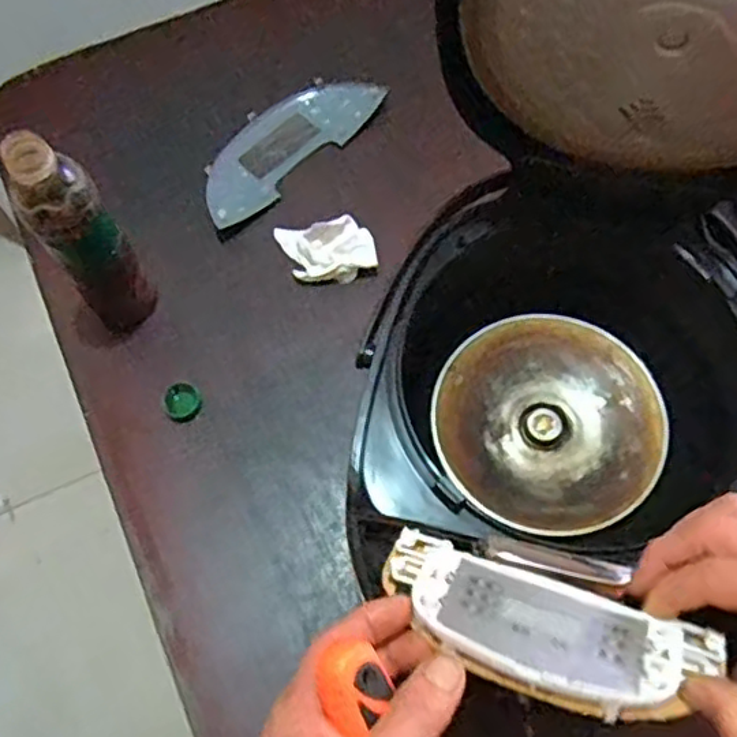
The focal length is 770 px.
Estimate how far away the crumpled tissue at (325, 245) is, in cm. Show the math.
Opposite edges: (274, 238), (373, 239)
Real size ≈ 9.2 cm
Size in the image = √((373 - 274)² + (239 - 238)²) = 99 px
Depth = focal length · real size / size in the image = 770 · 9.2 / 99 = 71.6 cm
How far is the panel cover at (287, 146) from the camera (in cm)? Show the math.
Opposite edges: (213, 225), (383, 86)
Real size ≈ 22.0 cm
Size in the image = √((383 - 213)² + (225 - 86)²) = 220 px
Depth = focal length · real size / size in the image = 770 · 22.0 / 220 = 77.0 cm
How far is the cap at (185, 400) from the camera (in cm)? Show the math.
Opposite edges: (183, 382), (183, 423)
Real size ≈ 3.6 cm
Size in the image = 423 - 382 = 41 px
Depth = focal length · real size / size in the image = 770 · 3.6 / 41 = 67.6 cm
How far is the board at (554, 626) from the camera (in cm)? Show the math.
Opposite edges: (384, 560), (724, 676)
Real size ≈ 17.6 cm
Size in the image = √((724 - 384)² + (676 - 560)²) = 359 px
Depth = focal length · real size / size in the image = 770 · 17.6 / 359 = 37.7 cm
